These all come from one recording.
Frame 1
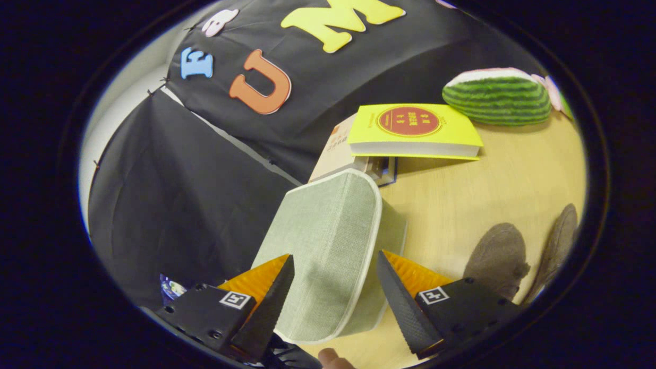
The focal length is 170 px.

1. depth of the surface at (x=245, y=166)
93.9cm
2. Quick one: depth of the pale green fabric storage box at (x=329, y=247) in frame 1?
15.2cm
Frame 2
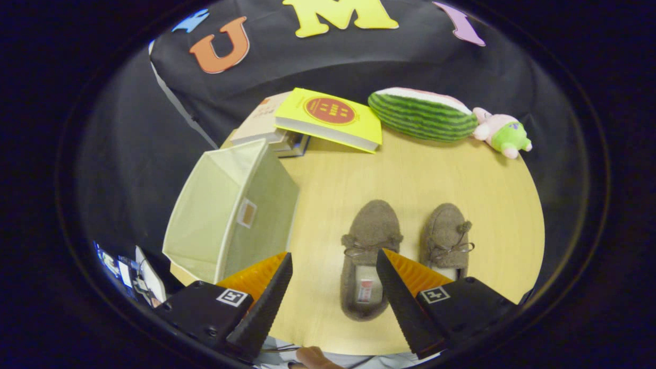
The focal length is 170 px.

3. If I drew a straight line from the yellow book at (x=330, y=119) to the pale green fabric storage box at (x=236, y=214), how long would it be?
31.6cm
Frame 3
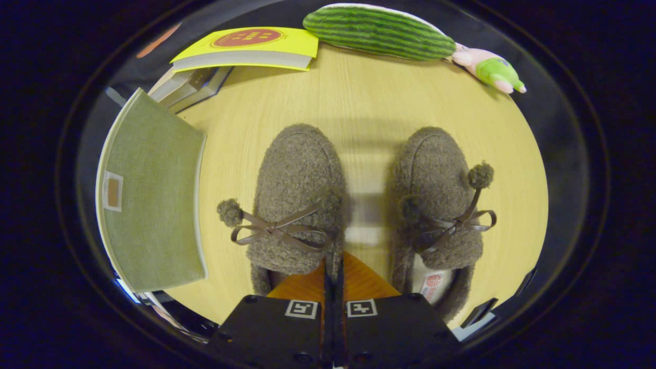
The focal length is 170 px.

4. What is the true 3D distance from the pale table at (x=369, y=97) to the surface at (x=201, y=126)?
28.9cm
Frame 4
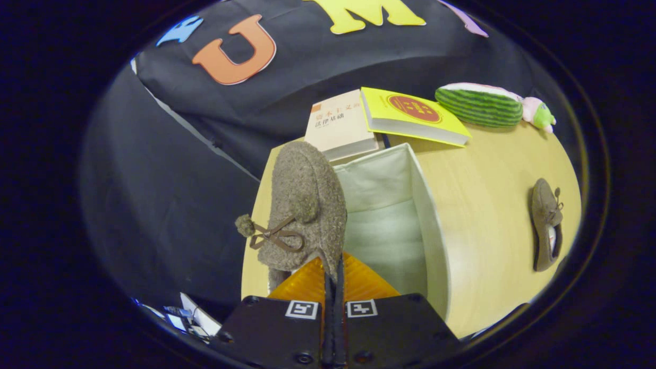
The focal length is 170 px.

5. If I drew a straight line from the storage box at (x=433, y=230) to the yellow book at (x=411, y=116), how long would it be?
26.1cm
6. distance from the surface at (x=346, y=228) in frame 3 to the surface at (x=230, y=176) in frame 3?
16.1cm
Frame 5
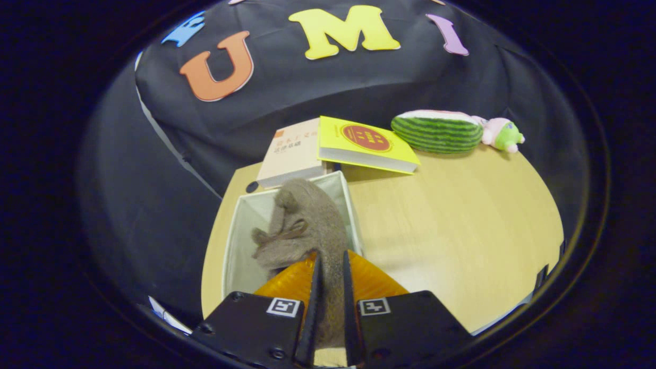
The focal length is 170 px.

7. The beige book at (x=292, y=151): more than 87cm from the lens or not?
No
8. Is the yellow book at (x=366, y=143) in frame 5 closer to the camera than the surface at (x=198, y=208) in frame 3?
No
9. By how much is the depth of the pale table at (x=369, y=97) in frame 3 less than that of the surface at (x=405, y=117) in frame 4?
9.2cm
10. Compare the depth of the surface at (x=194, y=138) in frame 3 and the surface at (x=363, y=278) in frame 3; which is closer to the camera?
The surface at (x=363, y=278) in frame 3
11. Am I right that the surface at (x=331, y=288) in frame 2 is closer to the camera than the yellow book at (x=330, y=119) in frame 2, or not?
Yes
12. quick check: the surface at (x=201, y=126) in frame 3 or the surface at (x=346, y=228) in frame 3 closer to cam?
The surface at (x=346, y=228) in frame 3
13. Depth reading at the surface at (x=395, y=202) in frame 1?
34.2cm
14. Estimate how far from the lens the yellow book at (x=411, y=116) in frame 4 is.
29.6cm
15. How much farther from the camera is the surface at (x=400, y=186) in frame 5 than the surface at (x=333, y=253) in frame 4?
28.1cm
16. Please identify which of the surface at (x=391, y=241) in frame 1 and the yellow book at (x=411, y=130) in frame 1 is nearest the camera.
The surface at (x=391, y=241) in frame 1
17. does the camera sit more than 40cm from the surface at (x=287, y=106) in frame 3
No
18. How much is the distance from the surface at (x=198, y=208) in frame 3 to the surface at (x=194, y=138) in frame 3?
11.9cm
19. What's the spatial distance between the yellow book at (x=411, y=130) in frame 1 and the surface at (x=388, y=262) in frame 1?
27.7cm
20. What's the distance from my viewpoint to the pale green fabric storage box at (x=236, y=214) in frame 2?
18.1cm
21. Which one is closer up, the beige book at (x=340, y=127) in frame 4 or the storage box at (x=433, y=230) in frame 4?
The storage box
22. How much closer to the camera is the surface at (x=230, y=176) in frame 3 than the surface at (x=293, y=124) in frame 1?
53.5cm
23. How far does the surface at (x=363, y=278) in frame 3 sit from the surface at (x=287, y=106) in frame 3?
23.8cm
